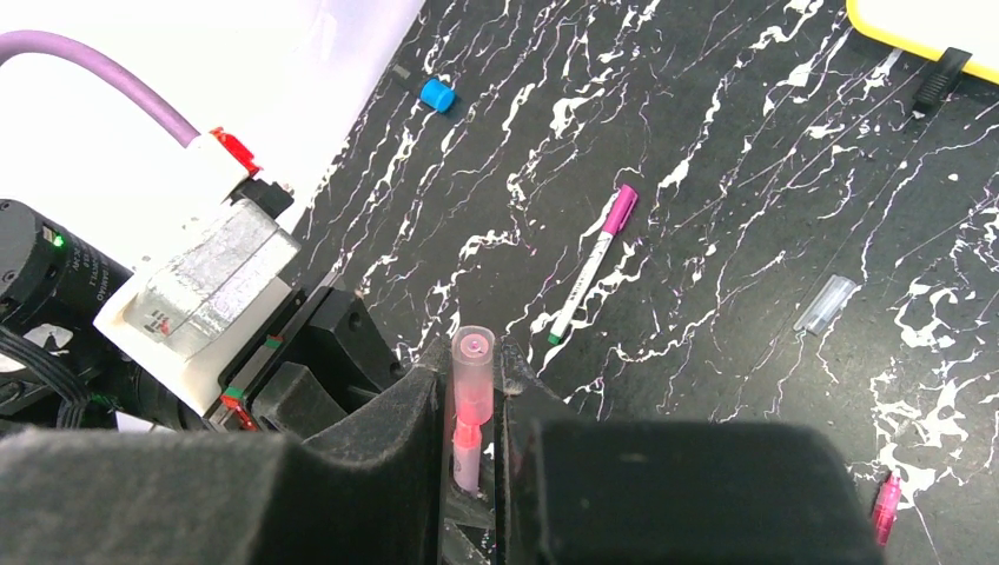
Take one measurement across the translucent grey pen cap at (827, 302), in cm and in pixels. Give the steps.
Real size: about 4.0 cm
Edges: (807, 329), (847, 279)
Apparent size = sqrt((847 - 807)^2 + (329 - 279)^2) = 64 px
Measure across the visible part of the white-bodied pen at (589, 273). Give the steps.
Real size: about 14.0 cm
Edges: (555, 344), (631, 188)
Apparent size = sqrt((631 - 555)^2 + (344 - 188)^2) = 174 px
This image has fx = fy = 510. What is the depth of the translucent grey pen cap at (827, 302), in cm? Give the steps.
Depth = focal length * real size / apparent size = 510 * 4.0 / 64 = 31.9 cm
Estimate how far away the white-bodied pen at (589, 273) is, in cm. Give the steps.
Depth = focal length * real size / apparent size = 510 * 14.0 / 174 = 41.0 cm
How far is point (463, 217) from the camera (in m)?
0.500
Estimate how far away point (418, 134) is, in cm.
55.5
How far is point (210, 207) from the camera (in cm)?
16.0
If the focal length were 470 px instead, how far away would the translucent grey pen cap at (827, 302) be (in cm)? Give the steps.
Depth = focal length * real size / apparent size = 470 * 4.0 / 64 = 29.4 cm
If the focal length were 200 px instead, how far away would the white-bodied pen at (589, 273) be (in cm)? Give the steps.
Depth = focal length * real size / apparent size = 200 * 14.0 / 174 = 16.1 cm
